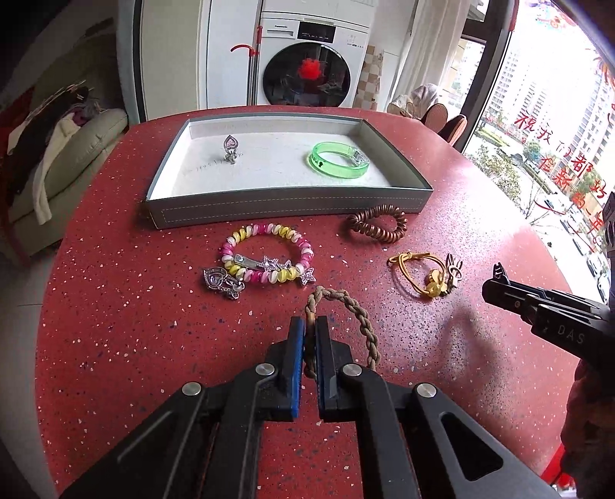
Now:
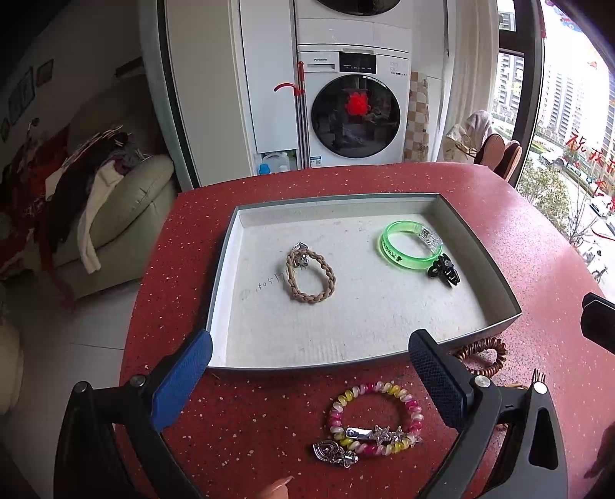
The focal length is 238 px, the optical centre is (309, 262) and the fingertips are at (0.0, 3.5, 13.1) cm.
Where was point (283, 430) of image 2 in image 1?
[181, 264]
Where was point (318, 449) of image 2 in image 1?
[208, 277]
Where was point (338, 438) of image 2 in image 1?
[227, 265]
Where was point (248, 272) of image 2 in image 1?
[192, 161]
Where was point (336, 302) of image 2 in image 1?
[261, 172]
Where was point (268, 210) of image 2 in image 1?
[215, 123]
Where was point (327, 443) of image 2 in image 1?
[217, 271]
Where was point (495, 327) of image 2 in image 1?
[396, 190]
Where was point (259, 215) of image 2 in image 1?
[206, 127]
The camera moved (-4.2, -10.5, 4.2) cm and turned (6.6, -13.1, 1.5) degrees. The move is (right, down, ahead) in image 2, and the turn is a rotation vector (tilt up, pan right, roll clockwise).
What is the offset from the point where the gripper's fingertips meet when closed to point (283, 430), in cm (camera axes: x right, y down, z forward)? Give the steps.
Match in image 1: (181, 264)
Lens distortion: too large to triangulate
Estimated depth ≈ 15.0 cm
Right of the camera ≈ -2.1 cm
Down from the camera ≈ 13.1 cm
Offset = (right, down, depth) - fingertips = (-2.1, 13.1, 15.0) - (0.0, 3.5, 13.1) = (-2.1, 9.6, 1.9) cm
Between the fingers? no
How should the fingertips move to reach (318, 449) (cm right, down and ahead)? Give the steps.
Match in image 1: (208, 277)
Lens distortion: too large to triangulate
Estimated depth ≈ 13.4 cm
Right of the camera ≈ 0.6 cm
Down from the camera ≈ 13.7 cm
Offset = (right, down, depth) - fingertips = (0.6, 13.7, 13.4) - (0.0, 3.5, 13.1) = (0.6, 10.2, 0.3) cm
Between the fingers? no
